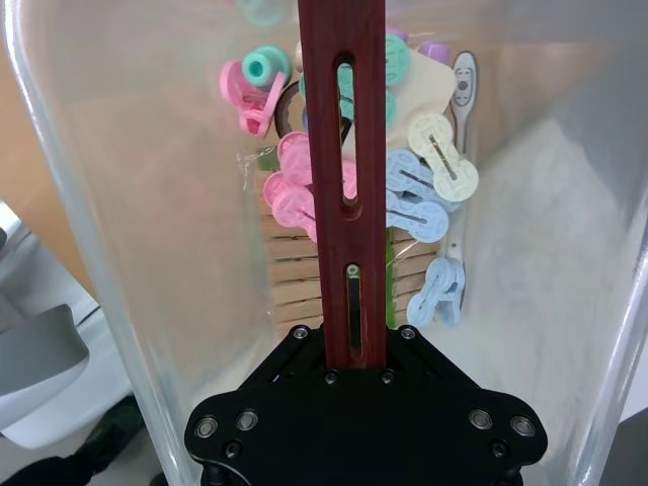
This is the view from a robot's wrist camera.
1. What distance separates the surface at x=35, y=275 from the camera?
63.9cm.
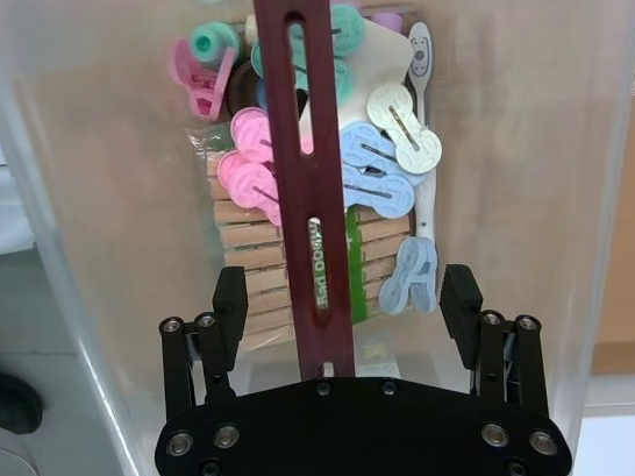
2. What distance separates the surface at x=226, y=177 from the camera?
25.8cm.
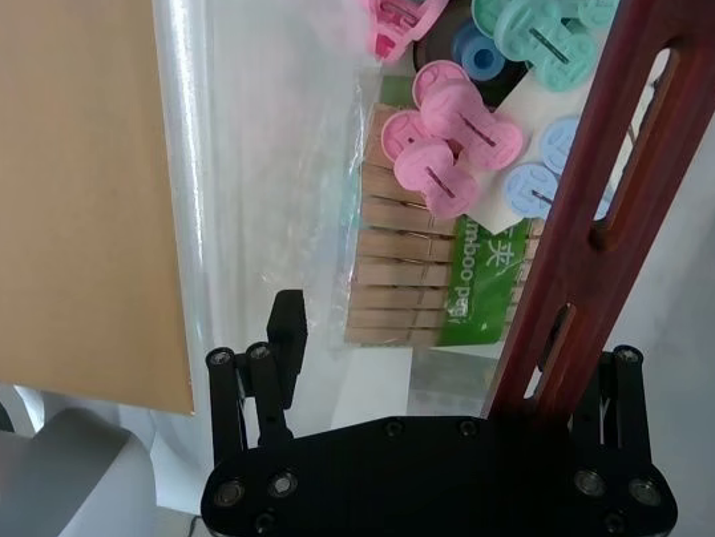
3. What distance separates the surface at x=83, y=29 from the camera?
31.6cm.
